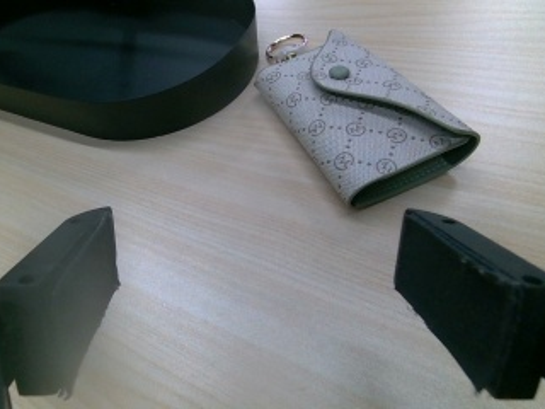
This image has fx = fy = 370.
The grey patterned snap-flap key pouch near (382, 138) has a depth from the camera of 6.5 inches.
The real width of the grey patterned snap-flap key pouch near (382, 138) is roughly 2.4 inches.
